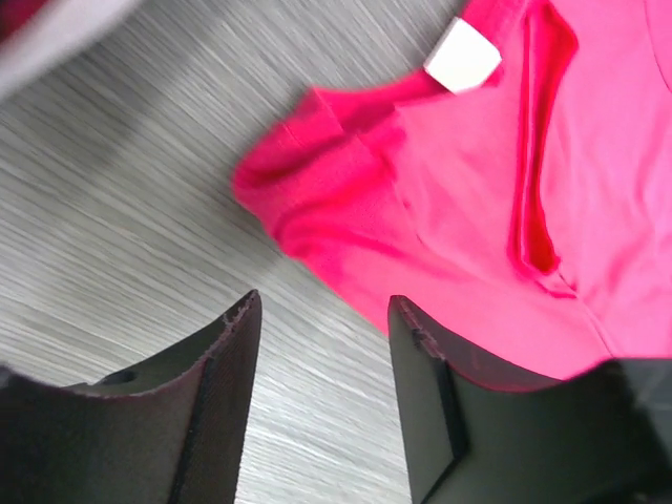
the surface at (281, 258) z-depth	0.185 m
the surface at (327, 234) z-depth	0.187 m
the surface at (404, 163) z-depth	0.198 m
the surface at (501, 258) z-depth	0.253 m
